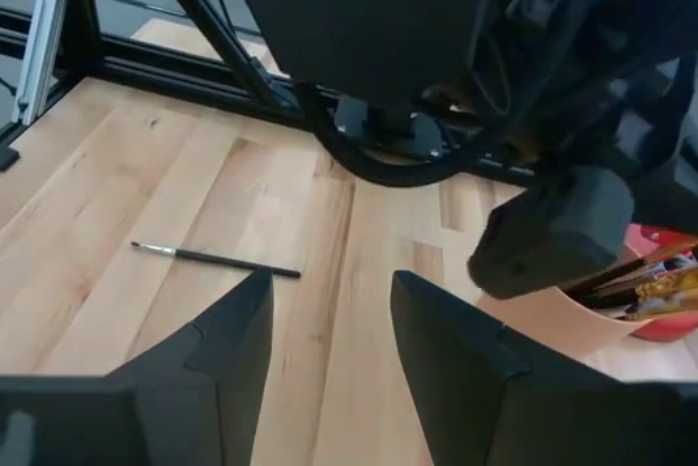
* **TCP approach distance the tan cup:** 4.2 inches
* **up-down alignment to the tan cup, tool frame:** 2.7 inches down
* **lateral correction for the tan cup:** 4.9 inches to the right
